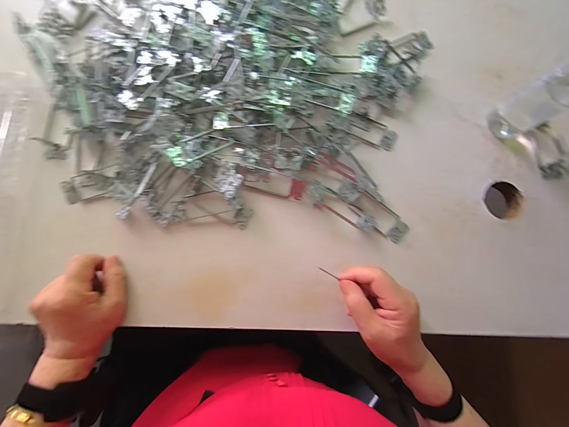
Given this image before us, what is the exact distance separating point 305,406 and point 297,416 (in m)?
0.013

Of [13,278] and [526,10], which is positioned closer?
[13,278]

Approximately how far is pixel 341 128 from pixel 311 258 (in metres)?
0.208

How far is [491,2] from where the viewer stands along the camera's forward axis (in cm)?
45.1

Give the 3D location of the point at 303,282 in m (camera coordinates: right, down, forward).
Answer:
(0.028, 0.099, 0.350)

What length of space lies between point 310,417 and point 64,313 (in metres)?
0.288

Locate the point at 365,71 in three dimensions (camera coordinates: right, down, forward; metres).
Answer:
(0.122, -0.214, 0.367)

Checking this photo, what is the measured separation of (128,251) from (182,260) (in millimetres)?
77

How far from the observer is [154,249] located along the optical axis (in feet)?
1.163

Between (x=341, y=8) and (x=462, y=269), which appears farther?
(x=341, y=8)

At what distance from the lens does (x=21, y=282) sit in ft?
1.109

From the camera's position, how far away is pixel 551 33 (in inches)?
15.91

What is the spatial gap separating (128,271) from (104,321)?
6.6 centimetres

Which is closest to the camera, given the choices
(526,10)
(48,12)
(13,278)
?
(13,278)

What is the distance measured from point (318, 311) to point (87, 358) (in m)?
0.291

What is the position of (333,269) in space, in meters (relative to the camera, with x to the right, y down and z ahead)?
(0.072, 0.081, 0.353)

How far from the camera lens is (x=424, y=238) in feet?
1.169

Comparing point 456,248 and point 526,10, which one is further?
point 526,10

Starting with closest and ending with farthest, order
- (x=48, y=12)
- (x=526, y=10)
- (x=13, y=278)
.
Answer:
(x=13, y=278) → (x=48, y=12) → (x=526, y=10)

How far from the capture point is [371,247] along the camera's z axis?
0.354 meters

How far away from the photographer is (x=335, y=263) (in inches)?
13.96

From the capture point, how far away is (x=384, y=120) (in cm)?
39.3

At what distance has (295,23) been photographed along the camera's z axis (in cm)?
37.6
